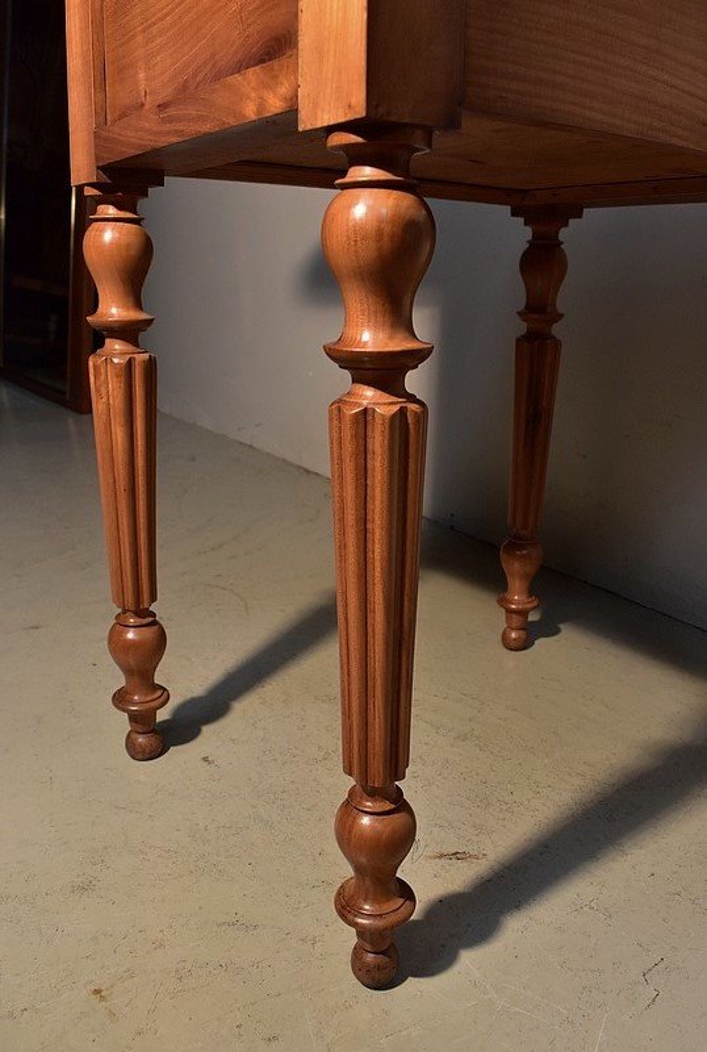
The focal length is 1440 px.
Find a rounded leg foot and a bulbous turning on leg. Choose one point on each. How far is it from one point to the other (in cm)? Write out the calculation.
Rounded leg foot: at (519, 589), depth ~ 157.7 cm
Bulbous turning on leg: at (373, 877), depth ~ 99.3 cm
Gap across the image ~ 24.0 cm
Depth gap = 157.7 - 99.3 = 58.4 cm
Distance = sqrt(gap across the image**2 + depth gap**2) = sqrt(24.0**2 + 58.4**2) = 63.1 cm
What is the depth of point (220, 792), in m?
1.255
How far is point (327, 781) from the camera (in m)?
1.274
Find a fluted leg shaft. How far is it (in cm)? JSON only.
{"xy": [375, 522], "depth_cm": 91.4}
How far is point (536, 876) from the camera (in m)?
1.146
